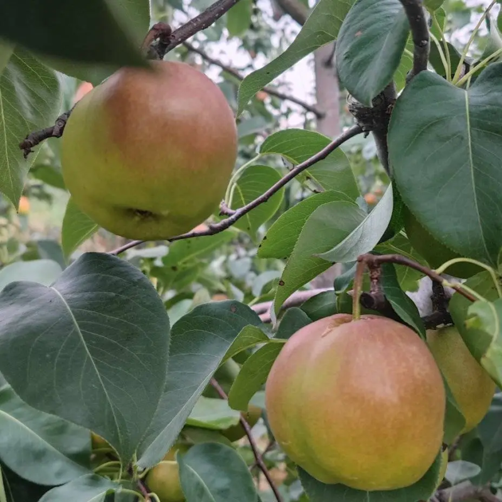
The camera sees the leaf at <192, 368> at a depth of 392 mm.
The camera sees the brown branch at <262, 197> at a depth of 408 mm.
The camera sees the spot at <103, 166> at a depth of 294 mm.
